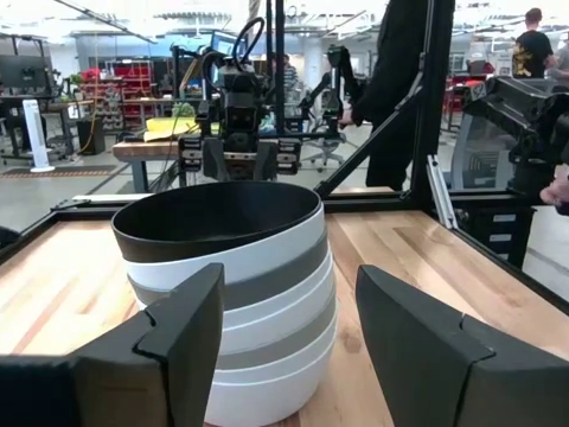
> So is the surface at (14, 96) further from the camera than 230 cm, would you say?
Yes
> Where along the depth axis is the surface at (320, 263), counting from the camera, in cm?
~27.3 cm
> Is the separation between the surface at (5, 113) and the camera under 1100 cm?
Yes
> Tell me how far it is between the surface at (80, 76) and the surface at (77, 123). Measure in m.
~0.627 m
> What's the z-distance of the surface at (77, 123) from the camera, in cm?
~505.3 cm
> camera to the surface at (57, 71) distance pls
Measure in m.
~4.980 m
